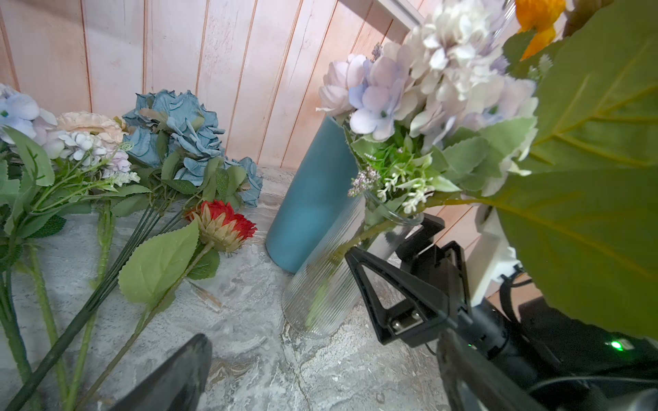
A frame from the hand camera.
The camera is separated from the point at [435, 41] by 10.8 cm.
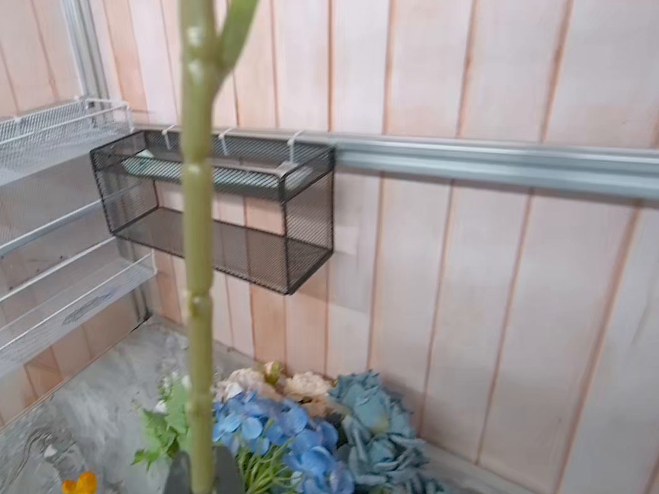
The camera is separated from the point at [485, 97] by 47.3 cm.
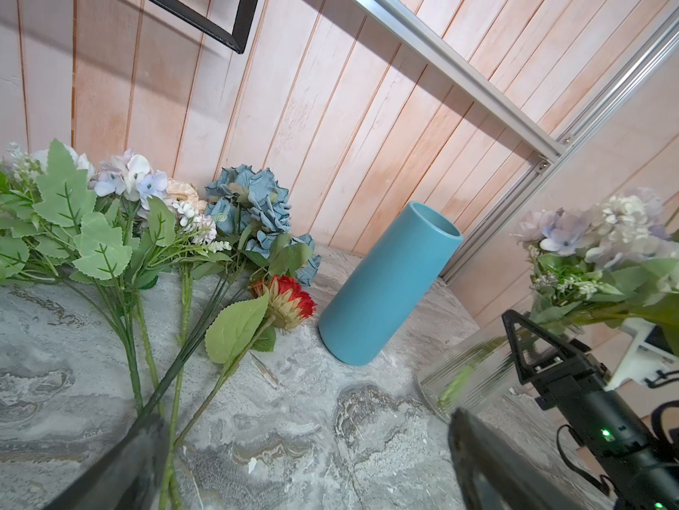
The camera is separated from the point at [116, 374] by 24.1 cm.
